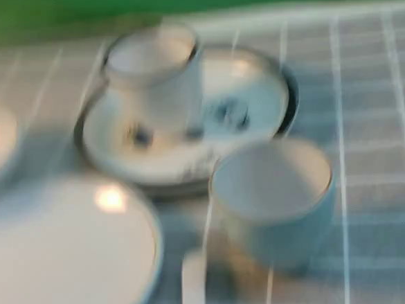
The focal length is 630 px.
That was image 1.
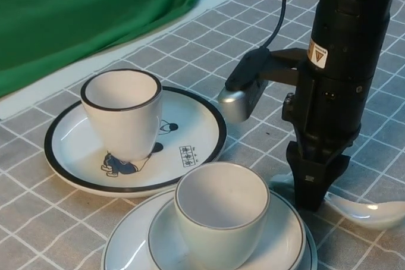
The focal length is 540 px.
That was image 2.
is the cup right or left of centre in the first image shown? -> right
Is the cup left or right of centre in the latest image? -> left
